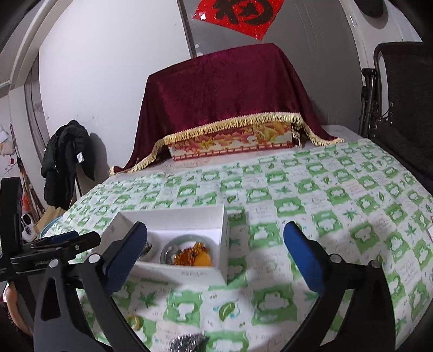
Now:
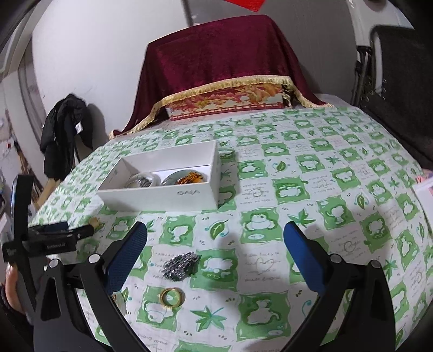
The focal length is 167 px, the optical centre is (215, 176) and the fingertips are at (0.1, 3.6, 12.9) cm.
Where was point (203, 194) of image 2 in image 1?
[211, 275]
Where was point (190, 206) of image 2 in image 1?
[195, 281]
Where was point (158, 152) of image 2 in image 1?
[160, 212]
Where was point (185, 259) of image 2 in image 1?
[193, 342]
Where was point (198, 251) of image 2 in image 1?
[207, 332]
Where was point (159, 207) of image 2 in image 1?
[161, 278]
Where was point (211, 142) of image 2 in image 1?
[218, 207]
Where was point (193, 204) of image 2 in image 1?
[199, 282]
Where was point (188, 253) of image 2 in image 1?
[196, 334]
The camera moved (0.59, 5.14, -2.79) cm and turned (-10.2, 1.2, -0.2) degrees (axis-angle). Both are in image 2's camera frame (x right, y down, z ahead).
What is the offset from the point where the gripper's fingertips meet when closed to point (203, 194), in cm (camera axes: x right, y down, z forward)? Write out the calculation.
Match in image 1: (211, 275)
Lens distortion: too large to triangulate
Depth ≈ 18.7 cm
Right of the camera = (x − centre x) × depth / focal length = (203 − 215) × 18.7 / 167 = -1.3 cm
Down from the camera = (y − centre y) × depth / focal length = (194 − 176) × 18.7 / 167 = 2.0 cm
From the fingertips = (right, down, depth) − fingertips = (-1.3, 2.0, 18.7) − (0.1, 3.6, 12.9) = (-1.4, -1.6, 5.8) cm
Is that point where the fingertips would close? no
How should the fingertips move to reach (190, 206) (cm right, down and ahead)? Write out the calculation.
Match in image 1: (195, 281)
Lens distortion: too large to triangulate
Depth ≈ 20.3 cm
Right of the camera = (x − centre x) × depth / focal length = (190 − 215) × 20.3 / 167 = -3.0 cm
Down from the camera = (y − centre y) × depth / focal length = (206 − 176) × 20.3 / 167 = 3.6 cm
From the fingertips = (right, down, depth) − fingertips = (-3.0, 3.6, 20.3) − (0.1, 3.6, 12.9) = (-3.1, 0.0, 7.4) cm
Is that point where the fingertips would close? no
